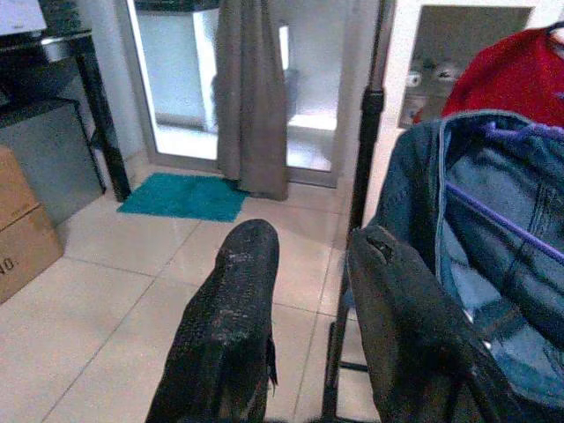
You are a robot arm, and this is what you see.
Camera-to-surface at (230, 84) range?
122 cm
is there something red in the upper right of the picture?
yes, there is
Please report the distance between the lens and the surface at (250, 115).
126 cm
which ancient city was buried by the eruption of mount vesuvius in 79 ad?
pompeii
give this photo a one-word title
indoors
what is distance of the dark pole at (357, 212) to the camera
57 cm
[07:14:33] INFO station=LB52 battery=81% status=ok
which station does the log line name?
the log line names station LB52.
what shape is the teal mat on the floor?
the teal mat is roughly rectangular.
